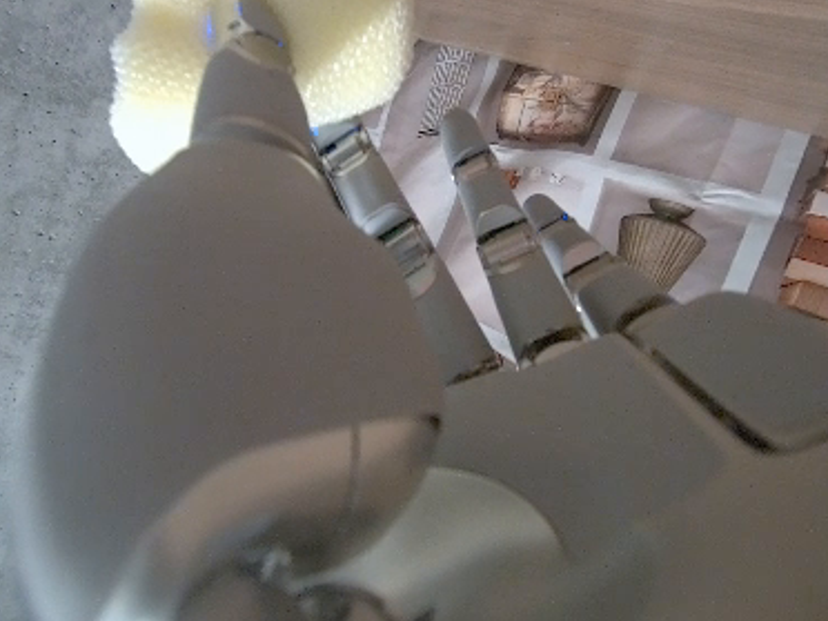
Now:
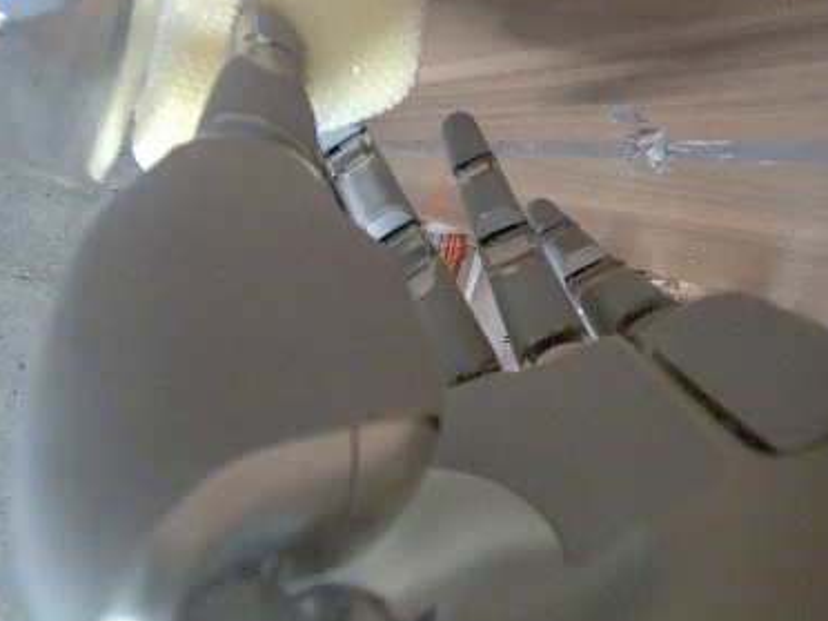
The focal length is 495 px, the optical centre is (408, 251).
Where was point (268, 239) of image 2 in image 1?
moved
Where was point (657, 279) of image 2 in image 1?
[547, 75]
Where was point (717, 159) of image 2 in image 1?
out of view
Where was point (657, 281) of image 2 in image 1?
[547, 77]
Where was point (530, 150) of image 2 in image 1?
out of view
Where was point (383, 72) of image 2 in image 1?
moved
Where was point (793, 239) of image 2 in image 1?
out of view
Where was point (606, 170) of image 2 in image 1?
out of view
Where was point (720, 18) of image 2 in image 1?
out of view
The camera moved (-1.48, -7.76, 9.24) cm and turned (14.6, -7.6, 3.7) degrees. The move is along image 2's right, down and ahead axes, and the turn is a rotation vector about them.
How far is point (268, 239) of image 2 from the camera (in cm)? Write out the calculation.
In image 1: it moved, so can't triangulate
Estimated depth ≈ 5.8 cm
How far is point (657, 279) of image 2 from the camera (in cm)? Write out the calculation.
In image 1: (547, 75)
Lens distortion: small, but non-square pixels can throw off triangulation
Estimated depth ≈ 49.3 cm
